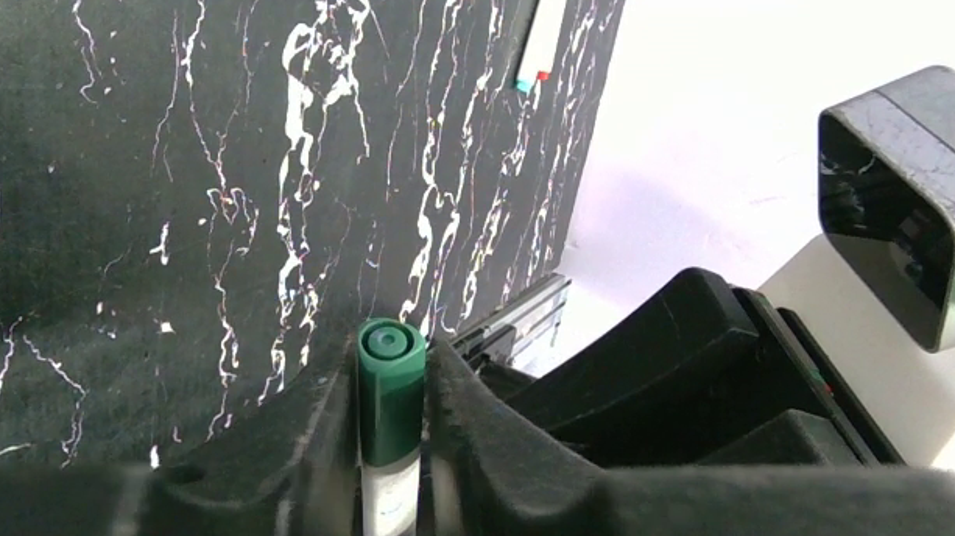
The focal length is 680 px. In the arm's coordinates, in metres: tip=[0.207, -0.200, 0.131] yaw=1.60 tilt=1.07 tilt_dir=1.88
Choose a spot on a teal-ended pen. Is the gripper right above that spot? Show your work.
Teal-ended pen: pixel (390, 343)
Where the gripper would land: (44, 206)
Gap right in the picture ≈ -0.018 m, after correcting for the viewing angle (in raw pixels, the point is right of the landing spot)
Gap up in the picture ≈ 0.021 m, after correcting for the viewing angle (in raw pixels, the point is below the landing spot)
Picture right, in the arm's axes = (cos(yaw), sin(yaw)) = (cos(1.60), sin(1.60)) = (-0.029, 1.000)
Picture up, in the arm's axes = (-sin(yaw), cos(yaw)) = (-1.000, -0.029)
Move = gap right × picture right + gap up × picture up = -0.018 × (-0.029, 1.000) + 0.021 × (-1.000, -0.029) = (-0.020, -0.019) m
Target = tip + move = (0.207, -0.200) + (-0.020, -0.019) = (0.187, -0.219) m
Length of the move = √((-0.020)² + (-0.019)²) = 0.028 m
Lined up (within 0.02 m)? 0.028 ≥ 0.02, so no
